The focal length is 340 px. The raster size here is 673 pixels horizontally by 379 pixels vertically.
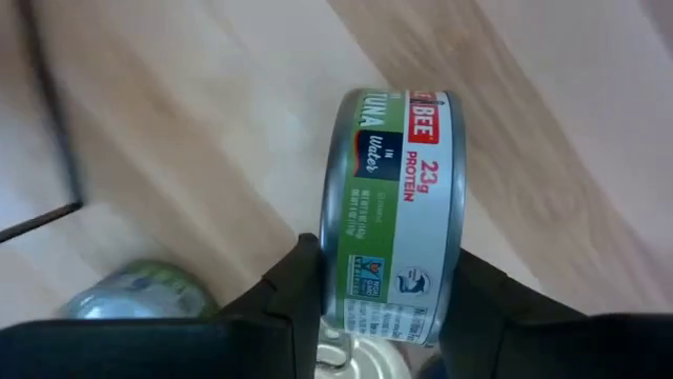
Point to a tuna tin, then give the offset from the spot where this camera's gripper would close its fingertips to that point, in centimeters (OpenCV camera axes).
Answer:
(399, 215), offset (0.4, -1.4, -3.1)

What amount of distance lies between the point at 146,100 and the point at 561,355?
0.197 m

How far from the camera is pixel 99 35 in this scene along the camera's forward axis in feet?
0.554

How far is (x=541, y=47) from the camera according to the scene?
5.26 inches

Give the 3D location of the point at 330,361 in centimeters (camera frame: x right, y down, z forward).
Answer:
(-0.4, 7.4, 14.9)

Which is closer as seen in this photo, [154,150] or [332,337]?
[332,337]

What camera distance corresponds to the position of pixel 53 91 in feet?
0.606

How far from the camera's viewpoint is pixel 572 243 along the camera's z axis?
155 millimetres

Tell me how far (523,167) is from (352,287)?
0.353ft

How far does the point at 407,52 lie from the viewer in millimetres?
144

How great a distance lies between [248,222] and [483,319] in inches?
5.68

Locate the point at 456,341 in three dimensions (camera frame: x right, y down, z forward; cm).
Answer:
(2.7, 3.4, 7.8)

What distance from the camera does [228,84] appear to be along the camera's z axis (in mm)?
164

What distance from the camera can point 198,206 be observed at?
19.0cm

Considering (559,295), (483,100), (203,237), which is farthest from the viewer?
(203,237)

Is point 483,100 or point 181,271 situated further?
point 181,271

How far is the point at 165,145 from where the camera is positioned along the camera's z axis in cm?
18.2

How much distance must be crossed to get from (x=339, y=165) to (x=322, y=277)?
2.9 centimetres
